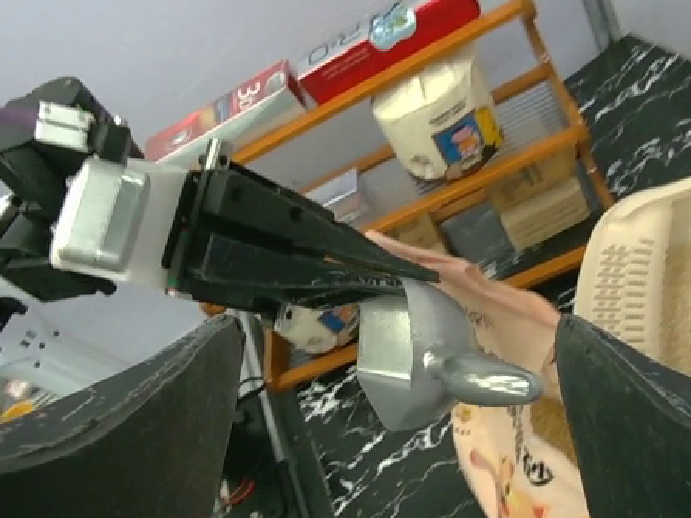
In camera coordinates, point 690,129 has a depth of 71.3 centimeters.
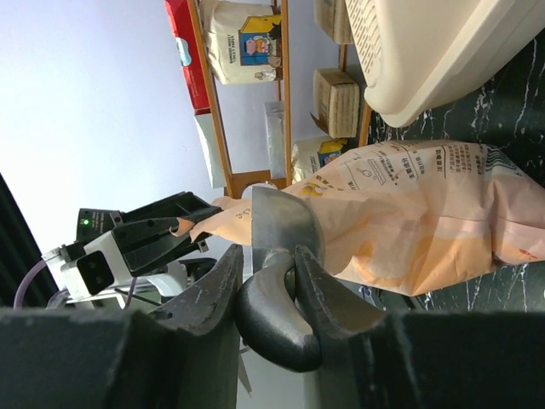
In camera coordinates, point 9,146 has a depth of 86.8 centimeters.
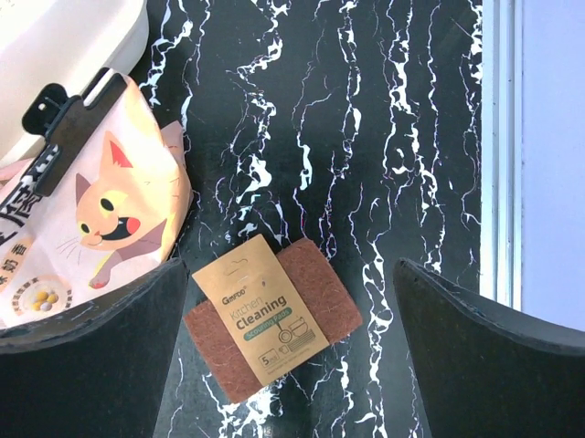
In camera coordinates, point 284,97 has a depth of 41.6 centimeters.
